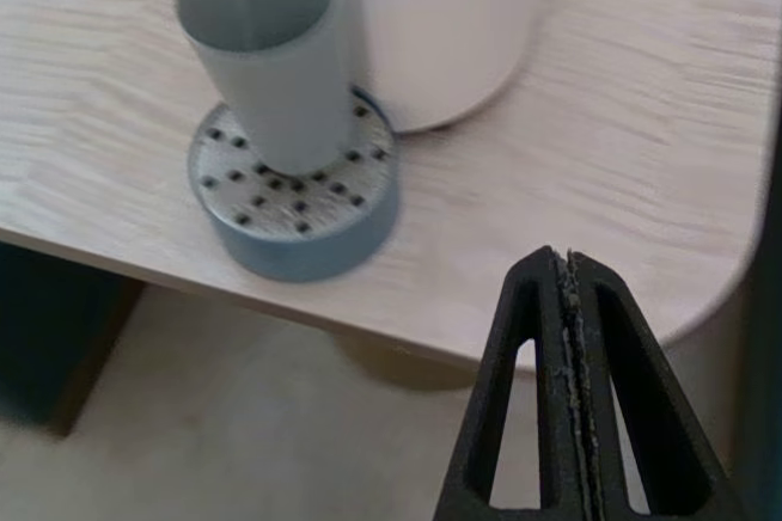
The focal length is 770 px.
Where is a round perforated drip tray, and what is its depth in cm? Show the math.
Location: (303, 226)
Edges: (198, 198), (397, 179)
Span in the image = sqrt((397 - 198)**2 + (198 - 179)**2) = 200 px
Real span ~ 11.1 cm
Distance = focal length * real span / span in the image = 770 * 11.1 / 200 = 42.7 cm
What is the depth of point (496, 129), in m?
0.514
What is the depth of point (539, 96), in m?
0.528
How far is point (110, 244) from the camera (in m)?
0.467
